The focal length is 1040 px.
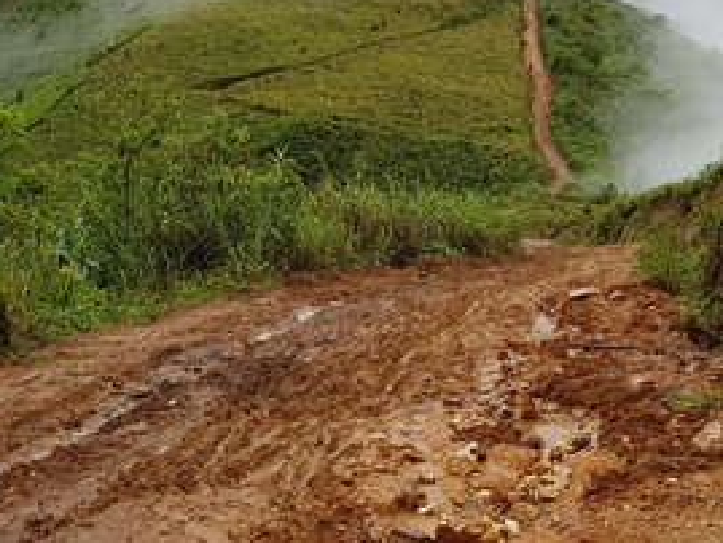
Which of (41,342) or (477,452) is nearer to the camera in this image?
(477,452)

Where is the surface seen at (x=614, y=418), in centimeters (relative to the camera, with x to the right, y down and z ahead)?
(158, 92, 636)

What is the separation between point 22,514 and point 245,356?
3.69 m

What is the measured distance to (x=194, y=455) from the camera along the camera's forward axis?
608cm

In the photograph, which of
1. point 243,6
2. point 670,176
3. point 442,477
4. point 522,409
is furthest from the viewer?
point 243,6

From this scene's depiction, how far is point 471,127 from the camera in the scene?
40875 millimetres

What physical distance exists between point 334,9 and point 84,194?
37.2 metres

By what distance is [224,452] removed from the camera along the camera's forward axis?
20.2 feet

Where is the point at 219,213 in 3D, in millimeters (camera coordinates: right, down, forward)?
(-1825, -743, 13672)

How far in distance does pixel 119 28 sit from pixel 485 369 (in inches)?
1705

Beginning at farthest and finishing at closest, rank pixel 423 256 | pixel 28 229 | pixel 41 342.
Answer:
1. pixel 423 256
2. pixel 28 229
3. pixel 41 342

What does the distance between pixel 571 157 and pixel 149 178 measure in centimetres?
2952

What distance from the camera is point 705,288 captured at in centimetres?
946

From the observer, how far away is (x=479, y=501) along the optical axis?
5.37 m

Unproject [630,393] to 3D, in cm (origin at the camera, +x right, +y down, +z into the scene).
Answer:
(178, 81, 670)

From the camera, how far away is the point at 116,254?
1315cm

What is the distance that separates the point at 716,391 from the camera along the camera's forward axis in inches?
252

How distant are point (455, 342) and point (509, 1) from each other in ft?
162

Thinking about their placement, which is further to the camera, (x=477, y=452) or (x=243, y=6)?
(x=243, y=6)

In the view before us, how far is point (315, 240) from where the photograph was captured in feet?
46.5

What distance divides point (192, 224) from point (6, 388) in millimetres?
6500

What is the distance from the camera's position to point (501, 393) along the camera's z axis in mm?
7447

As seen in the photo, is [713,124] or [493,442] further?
[713,124]
